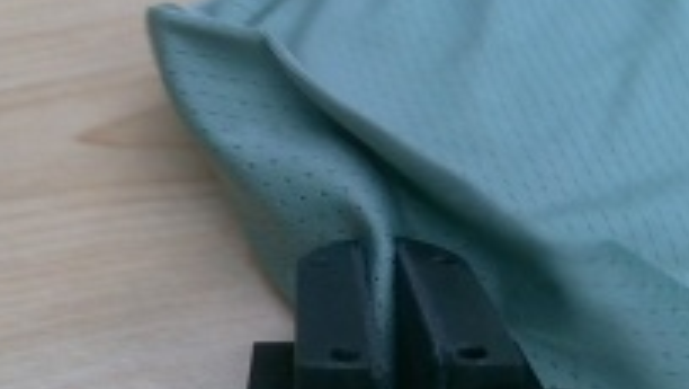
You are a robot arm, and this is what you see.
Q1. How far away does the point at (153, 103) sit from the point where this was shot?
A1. 13.7 centimetres

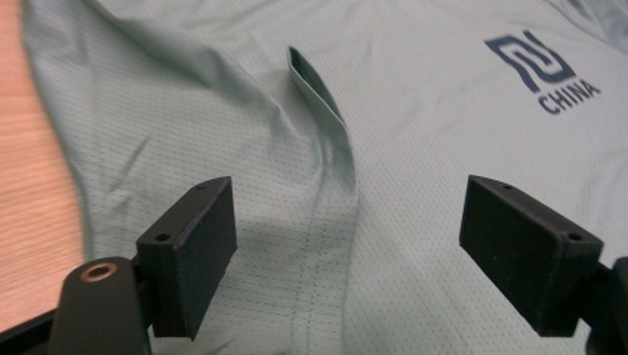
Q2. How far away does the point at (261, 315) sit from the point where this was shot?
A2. 11.3 centimetres

